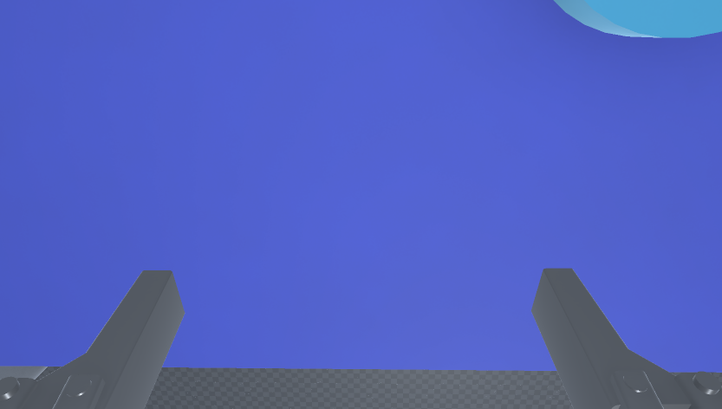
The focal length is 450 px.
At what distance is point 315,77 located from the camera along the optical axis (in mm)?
182

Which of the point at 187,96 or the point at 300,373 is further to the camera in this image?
the point at 300,373

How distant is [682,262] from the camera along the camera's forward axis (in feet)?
0.677

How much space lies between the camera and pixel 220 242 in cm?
21.1

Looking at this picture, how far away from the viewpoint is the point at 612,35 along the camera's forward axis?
17.2 centimetres

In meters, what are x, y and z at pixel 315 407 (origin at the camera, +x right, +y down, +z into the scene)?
(-0.125, 0.563, 1.257)

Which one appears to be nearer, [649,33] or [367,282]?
[649,33]

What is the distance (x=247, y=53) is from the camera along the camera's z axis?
7.07 inches

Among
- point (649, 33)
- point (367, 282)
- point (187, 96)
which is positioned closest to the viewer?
point (649, 33)

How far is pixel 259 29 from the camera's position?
176mm

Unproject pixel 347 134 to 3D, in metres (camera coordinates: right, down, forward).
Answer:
(-0.005, -0.029, 0.190)

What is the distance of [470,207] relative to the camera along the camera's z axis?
200mm

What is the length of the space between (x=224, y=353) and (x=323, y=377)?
41.63 inches

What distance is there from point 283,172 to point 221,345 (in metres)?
0.100

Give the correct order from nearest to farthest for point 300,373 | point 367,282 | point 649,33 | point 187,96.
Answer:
1. point 649,33
2. point 187,96
3. point 367,282
4. point 300,373

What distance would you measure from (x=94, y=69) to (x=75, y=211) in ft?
0.218

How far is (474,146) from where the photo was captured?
0.190m

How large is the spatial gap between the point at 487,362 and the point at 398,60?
6.11 inches

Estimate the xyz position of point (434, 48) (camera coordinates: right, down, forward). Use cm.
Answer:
(2.9, -6.1, 17.6)

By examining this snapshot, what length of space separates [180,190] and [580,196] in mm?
176

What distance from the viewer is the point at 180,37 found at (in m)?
0.178

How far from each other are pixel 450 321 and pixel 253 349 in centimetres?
10.1
